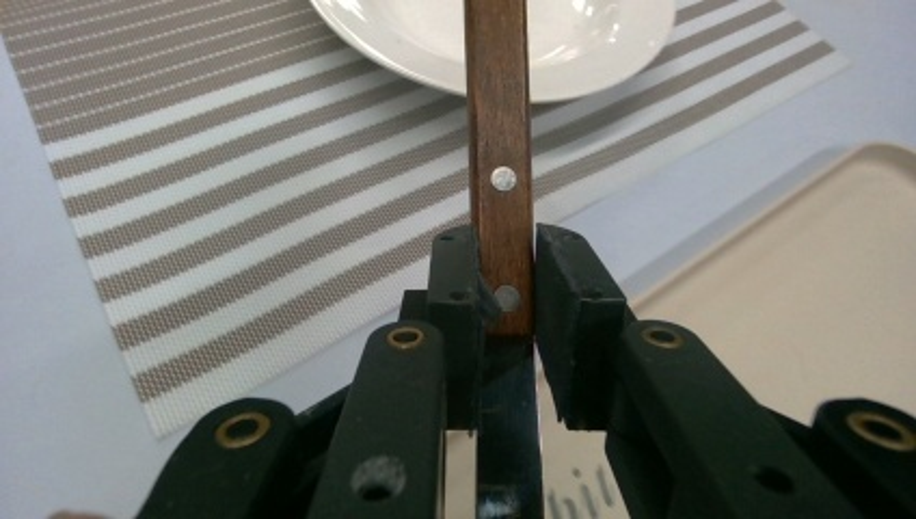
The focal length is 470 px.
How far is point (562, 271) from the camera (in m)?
0.09
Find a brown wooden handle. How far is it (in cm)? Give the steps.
Location: (500, 163)
Opposite edges: (469, 170), (529, 168)
Apparent span = √((529 − 469)² + (170 − 168)²) = 60 px
Physical span ≈ 1.3 cm
Distance from the camera = focal length × physical span ÷ apparent span = 470 × 1.3 ÷ 60 = 10.2 cm
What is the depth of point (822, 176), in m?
0.25
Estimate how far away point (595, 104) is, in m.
0.27
